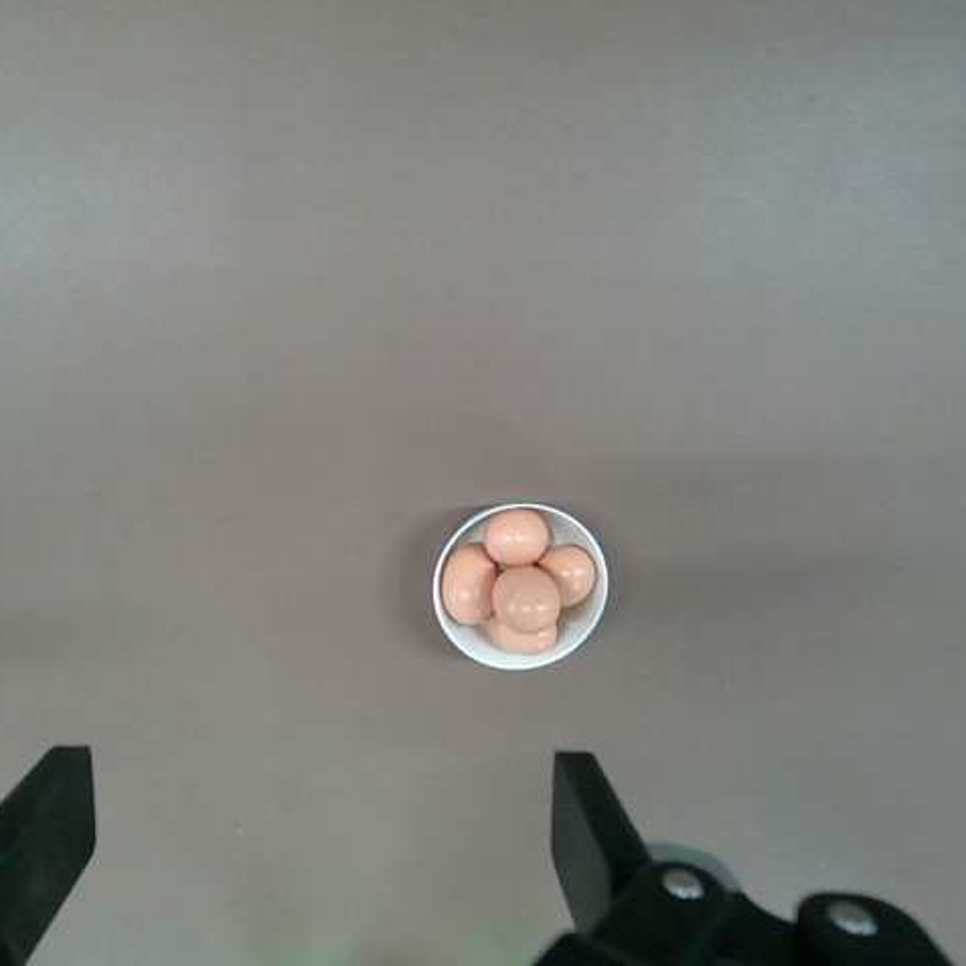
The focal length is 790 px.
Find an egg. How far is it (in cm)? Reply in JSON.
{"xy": [568, 566], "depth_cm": 52.2}
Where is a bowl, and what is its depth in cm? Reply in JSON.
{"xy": [576, 622], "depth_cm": 54.0}
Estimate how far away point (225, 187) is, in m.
0.514
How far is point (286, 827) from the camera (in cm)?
61.8
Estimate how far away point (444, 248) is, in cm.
52.4
